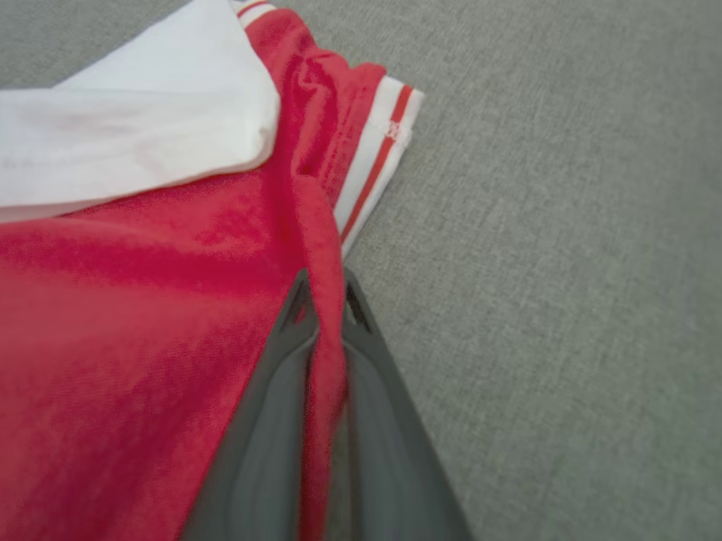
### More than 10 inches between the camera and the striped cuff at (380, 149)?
No.

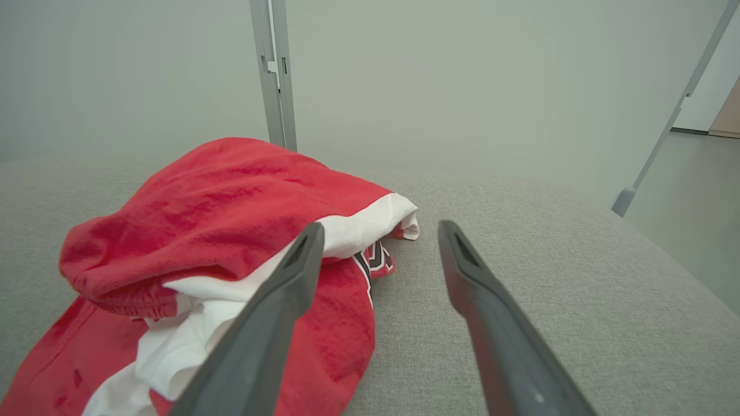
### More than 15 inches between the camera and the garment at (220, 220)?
No.

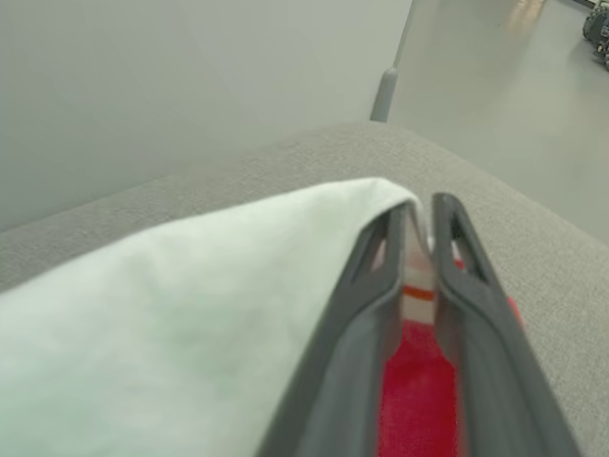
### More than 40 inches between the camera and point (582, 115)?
Yes.

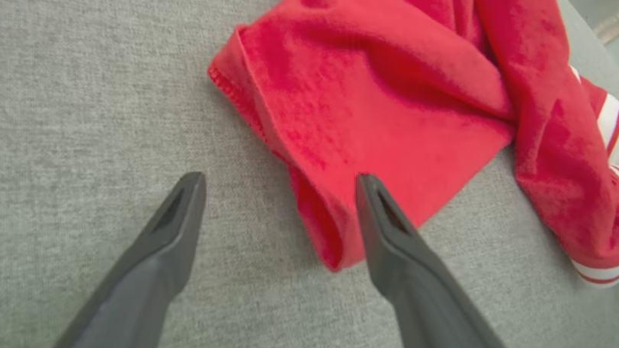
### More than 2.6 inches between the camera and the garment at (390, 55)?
Yes.

